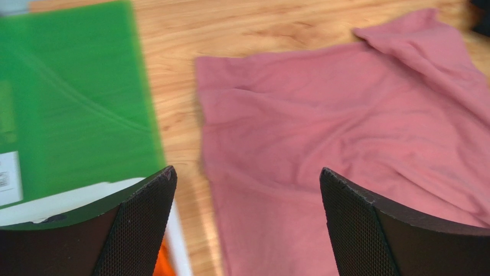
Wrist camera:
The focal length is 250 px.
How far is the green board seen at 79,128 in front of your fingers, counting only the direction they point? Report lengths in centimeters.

16.6 cm.

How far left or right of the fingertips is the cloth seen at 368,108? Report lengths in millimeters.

Right: 196 mm.

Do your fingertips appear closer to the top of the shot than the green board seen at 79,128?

No.

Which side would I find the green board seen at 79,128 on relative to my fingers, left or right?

Left.

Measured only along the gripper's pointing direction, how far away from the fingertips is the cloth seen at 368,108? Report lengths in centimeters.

22.1 cm.

